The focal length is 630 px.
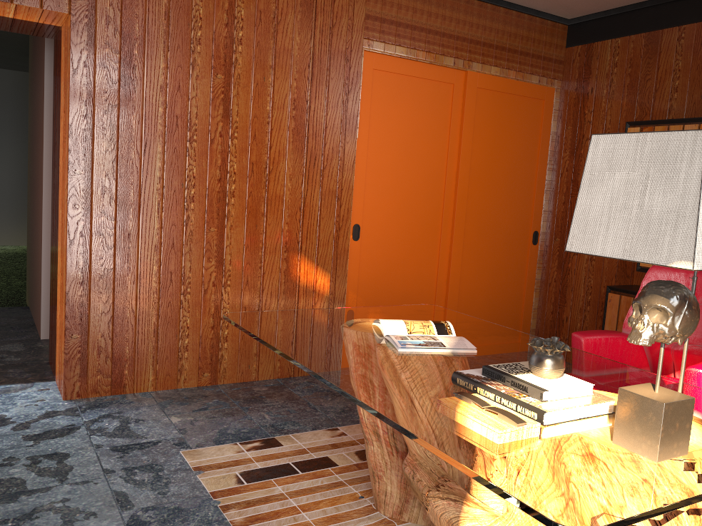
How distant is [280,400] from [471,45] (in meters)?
2.69

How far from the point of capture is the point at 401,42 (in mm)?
4048

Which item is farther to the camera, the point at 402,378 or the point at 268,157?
the point at 268,157

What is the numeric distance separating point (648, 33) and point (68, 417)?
13.8ft

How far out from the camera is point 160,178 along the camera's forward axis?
11.2 feet

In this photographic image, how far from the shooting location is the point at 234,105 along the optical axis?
11.7 feet

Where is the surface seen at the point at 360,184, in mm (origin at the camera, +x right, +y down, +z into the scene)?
(62, -510, 4089)

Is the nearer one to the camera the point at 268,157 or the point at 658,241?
the point at 658,241

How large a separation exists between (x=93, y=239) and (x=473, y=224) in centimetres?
258

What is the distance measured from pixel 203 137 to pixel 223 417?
151 cm

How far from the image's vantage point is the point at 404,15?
13.2ft

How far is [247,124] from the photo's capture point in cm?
361

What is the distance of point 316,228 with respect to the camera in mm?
3922

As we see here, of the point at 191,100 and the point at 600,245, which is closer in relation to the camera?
the point at 600,245

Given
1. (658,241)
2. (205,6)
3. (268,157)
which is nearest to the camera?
(658,241)

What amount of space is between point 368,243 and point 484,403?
2632mm

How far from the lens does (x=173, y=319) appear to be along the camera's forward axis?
3.55 meters

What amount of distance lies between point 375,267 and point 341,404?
3.48ft

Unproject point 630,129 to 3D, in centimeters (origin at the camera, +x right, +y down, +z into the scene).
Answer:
(175, -84, 395)

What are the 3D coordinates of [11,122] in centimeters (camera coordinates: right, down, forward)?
(-506, -210, 945)

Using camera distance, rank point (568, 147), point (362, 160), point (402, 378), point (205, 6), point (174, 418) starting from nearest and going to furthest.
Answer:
point (402, 378)
point (174, 418)
point (205, 6)
point (362, 160)
point (568, 147)

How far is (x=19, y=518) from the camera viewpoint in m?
2.18

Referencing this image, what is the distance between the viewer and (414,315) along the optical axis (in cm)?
295
